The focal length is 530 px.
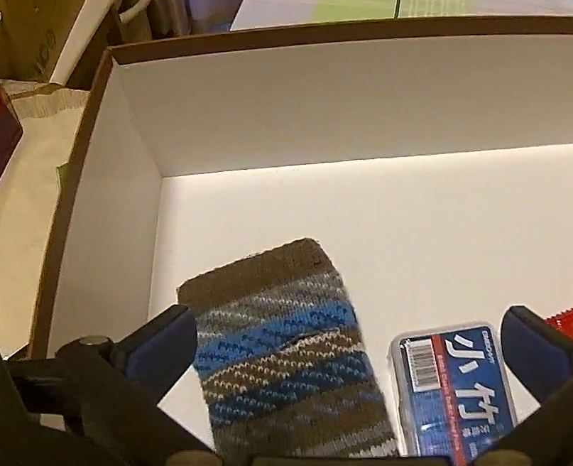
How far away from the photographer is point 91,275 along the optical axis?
0.774ft

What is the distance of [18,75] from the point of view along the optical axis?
896 millimetres

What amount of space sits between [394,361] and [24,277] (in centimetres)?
57.6

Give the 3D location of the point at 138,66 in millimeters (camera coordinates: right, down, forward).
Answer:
(-83, -90, 274)

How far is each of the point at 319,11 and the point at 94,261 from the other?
317 millimetres

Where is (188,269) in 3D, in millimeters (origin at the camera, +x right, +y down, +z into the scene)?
(-61, 23, 323)

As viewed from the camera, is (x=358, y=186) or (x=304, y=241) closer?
(x=304, y=241)

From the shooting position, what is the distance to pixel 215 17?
1.585 metres

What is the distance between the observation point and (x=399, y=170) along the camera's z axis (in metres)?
0.343

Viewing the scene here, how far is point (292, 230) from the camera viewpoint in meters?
0.329

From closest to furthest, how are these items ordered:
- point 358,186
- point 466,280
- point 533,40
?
1. point 533,40
2. point 466,280
3. point 358,186

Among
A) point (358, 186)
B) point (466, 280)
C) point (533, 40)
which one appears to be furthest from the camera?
point (358, 186)

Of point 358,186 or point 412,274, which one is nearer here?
point 412,274

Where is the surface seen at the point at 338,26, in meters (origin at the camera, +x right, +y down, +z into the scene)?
(0.025, -0.106, 0.258)

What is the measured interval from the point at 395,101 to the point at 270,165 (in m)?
0.096

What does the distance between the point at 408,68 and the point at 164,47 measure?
0.135m

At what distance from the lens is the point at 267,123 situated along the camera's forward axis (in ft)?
1.038

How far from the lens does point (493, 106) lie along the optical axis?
303 millimetres

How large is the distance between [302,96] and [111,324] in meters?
0.164

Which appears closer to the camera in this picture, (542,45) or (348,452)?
(348,452)

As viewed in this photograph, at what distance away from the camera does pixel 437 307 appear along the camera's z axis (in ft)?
0.961

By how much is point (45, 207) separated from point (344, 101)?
0.570 m

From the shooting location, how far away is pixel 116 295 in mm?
265
